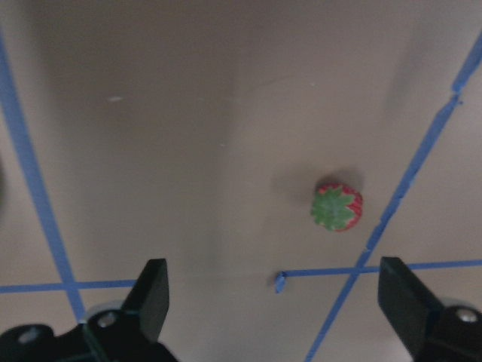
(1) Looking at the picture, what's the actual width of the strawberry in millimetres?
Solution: It's about 30 mm across.
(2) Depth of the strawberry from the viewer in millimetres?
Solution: It's about 215 mm away.
